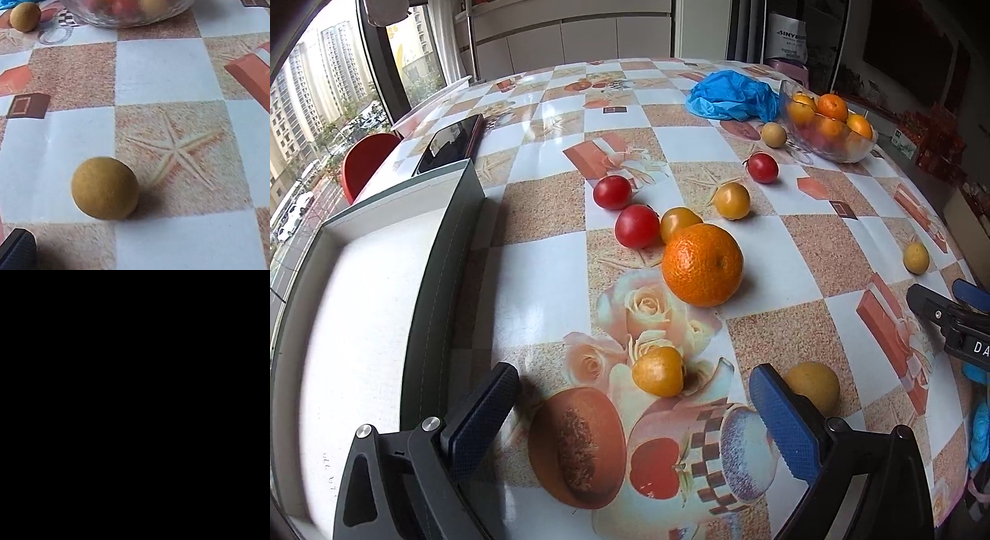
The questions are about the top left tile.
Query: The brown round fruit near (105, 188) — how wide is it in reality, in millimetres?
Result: 27 millimetres, roughly.
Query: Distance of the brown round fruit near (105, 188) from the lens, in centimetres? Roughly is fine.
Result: 11 centimetres.
